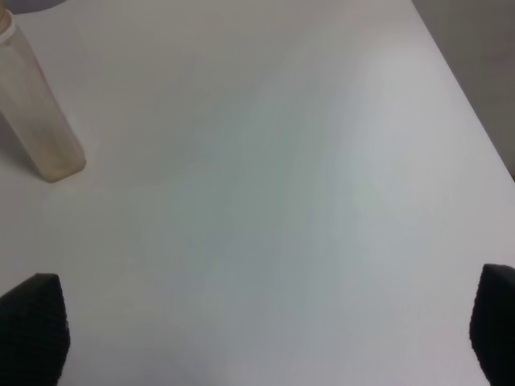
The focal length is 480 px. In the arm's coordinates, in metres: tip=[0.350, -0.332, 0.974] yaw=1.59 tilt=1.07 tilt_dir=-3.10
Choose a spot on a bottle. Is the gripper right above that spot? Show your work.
Bottle: pixel (30, 110)
Spot straight below the gripper: below the image
Gap right in the image ≈ -0.213 m
Gap up in the image ≈ 0.287 m
Image right, in the arm's axes = (cos(yaw), sin(yaw)) = (cos(1.59), sin(1.59)) = (-0.019, 1.000)
Image up, in the arm's axes = (-sin(yaw), cos(yaw)) = (-1.000, -0.019)
Move = gap right * image right + gap up * image up = -0.213 * (-0.019, 1.000) + 0.287 * (-1.000, -0.019) = (-0.283, -0.218) m
Target = tip + move = (0.350, -0.332) + (-0.283, -0.218) = (0.067, -0.550) m
Length of the move = sqrt((-0.283)^2 + (-0.218)^2) = 0.357 m
Lined up (within 0.02 m)? 0.357 >= 0.02, so no
